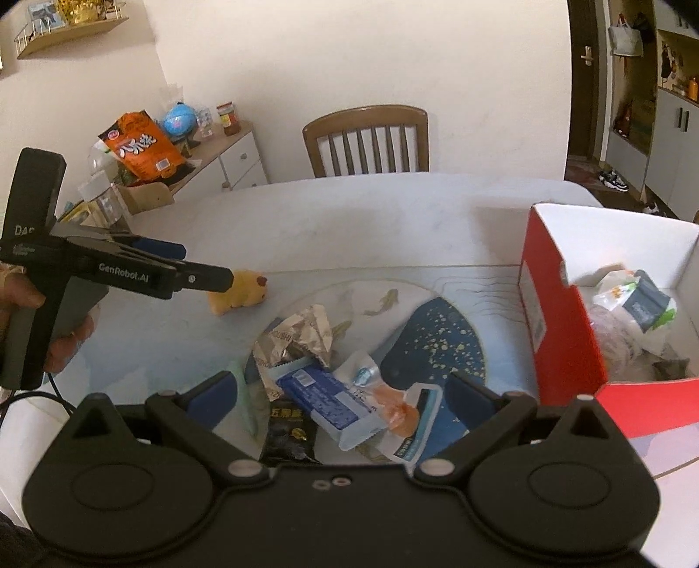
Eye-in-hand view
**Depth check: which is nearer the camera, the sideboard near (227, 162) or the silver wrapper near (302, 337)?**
silver wrapper

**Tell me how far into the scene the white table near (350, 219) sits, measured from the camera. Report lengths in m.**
0.516

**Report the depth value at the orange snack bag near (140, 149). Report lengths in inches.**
26.9

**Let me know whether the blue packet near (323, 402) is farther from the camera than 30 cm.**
no

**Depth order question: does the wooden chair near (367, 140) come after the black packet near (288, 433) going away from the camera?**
yes

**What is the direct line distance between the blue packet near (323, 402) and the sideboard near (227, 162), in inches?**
40.8

